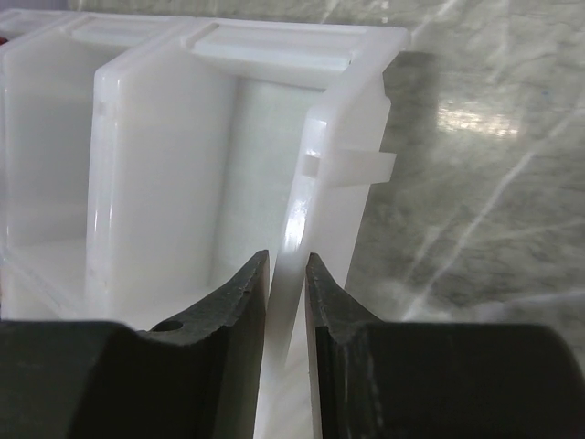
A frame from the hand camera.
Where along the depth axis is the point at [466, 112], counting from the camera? Around 0.160 m.
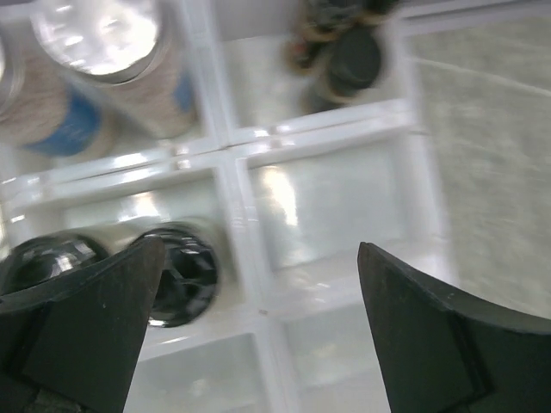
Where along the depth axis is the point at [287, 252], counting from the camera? Around 0.321 m.
